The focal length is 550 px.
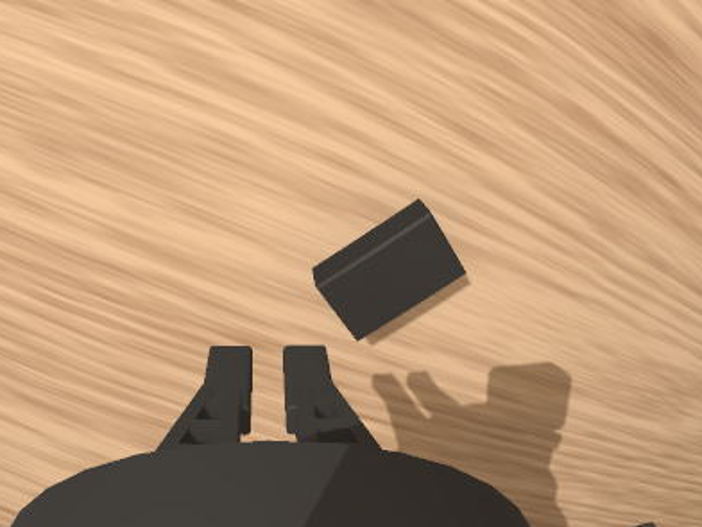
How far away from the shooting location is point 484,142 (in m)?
0.23

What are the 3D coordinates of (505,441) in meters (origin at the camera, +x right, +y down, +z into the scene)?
(0.095, 0.106, 0.311)

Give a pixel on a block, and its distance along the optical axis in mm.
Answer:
(387, 271), 227 mm

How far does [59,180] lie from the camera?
0.21m

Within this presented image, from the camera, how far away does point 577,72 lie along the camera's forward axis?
0.736ft

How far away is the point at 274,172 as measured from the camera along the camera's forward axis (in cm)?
22.3

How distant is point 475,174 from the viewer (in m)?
0.24

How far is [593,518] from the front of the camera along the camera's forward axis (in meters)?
0.37

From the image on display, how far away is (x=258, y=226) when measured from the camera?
232 mm

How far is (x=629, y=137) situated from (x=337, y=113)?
0.477 ft

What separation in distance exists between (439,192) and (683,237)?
154 millimetres

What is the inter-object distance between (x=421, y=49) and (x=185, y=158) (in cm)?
10.7

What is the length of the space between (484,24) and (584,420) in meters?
0.24

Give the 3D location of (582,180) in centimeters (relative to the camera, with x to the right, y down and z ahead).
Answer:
(11.3, -3.8, 24.7)

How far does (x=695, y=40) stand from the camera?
0.23m
